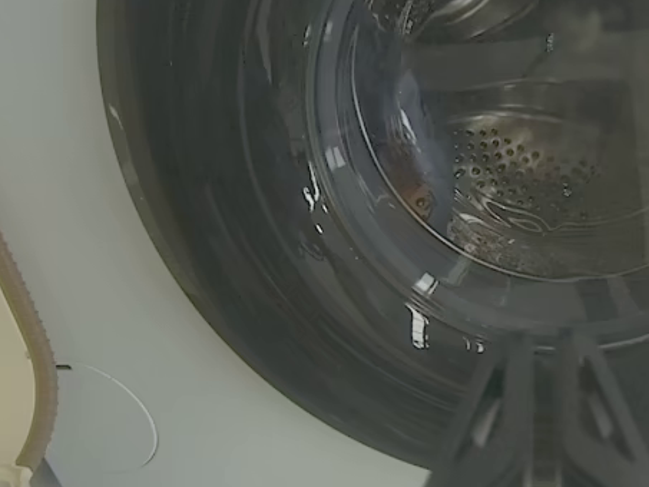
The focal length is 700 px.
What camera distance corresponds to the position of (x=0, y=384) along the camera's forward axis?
19.80 inches

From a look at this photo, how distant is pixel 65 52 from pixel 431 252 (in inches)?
9.62

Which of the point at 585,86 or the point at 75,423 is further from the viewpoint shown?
the point at 75,423

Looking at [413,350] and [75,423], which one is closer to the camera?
[413,350]

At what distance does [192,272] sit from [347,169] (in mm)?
112

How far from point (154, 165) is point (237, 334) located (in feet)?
0.371

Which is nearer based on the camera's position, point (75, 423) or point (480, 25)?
point (480, 25)

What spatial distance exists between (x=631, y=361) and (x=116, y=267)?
0.350 metres

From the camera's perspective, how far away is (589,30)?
0.393 m

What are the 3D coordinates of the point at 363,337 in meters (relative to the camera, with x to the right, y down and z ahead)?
(0.025, 0.061, 0.471)

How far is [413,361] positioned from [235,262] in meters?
0.126

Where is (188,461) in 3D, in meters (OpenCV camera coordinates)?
(-0.102, 0.173, 0.604)

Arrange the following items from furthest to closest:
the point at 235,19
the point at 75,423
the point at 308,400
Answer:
1. the point at 75,423
2. the point at 308,400
3. the point at 235,19

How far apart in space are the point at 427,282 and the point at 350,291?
53 mm

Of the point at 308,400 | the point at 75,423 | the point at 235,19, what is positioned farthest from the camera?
the point at 75,423

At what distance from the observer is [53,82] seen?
483mm

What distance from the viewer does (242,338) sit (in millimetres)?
478

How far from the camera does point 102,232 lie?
1.716 feet

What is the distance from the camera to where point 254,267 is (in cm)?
46.1

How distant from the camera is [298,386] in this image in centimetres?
47.9

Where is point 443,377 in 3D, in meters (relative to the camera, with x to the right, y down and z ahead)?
(0.076, 0.089, 0.461)

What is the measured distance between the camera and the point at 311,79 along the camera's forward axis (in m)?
0.449

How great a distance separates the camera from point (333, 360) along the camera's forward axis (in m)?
0.470
